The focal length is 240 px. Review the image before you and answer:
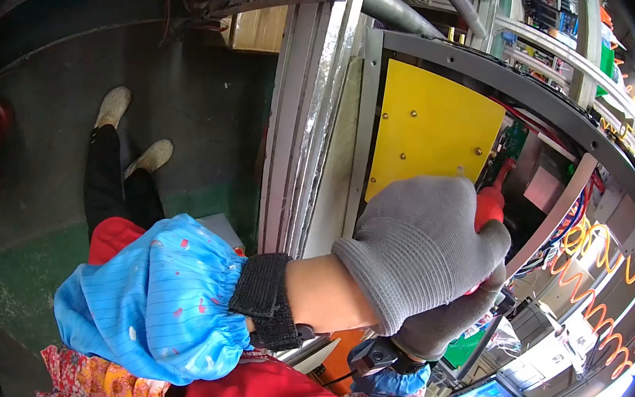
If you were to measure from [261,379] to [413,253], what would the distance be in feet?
0.516

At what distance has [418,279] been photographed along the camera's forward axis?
0.367ft

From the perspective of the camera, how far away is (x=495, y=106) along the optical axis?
152 mm

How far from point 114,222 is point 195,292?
41.1cm

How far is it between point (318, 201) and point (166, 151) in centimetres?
75.1

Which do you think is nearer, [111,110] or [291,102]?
[291,102]

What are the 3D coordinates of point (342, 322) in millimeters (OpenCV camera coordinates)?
(14, 65, 113)

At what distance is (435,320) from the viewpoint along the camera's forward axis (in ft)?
0.596

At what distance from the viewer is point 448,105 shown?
194 mm

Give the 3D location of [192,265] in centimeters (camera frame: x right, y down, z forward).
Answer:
(-6.9, 3.7, 11.5)

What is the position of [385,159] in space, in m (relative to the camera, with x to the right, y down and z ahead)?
(0.087, -0.050, 0.300)

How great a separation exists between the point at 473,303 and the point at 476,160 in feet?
0.432

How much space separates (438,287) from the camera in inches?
4.37

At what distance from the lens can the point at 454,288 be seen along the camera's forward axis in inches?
4.36

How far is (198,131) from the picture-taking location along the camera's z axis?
2.896 feet

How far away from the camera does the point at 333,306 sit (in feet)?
0.370

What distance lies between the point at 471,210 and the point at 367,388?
274 millimetres

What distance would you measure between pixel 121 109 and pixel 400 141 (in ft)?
2.752

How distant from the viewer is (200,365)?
8.6cm
